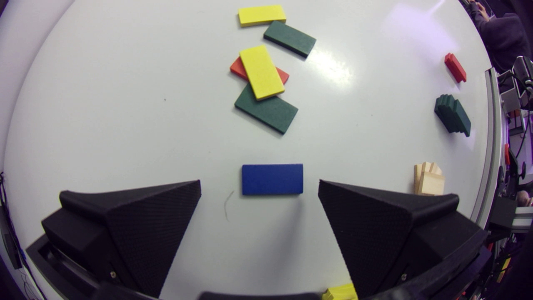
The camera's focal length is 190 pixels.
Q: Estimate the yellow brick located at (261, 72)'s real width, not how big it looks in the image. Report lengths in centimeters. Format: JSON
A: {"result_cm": 2.1}
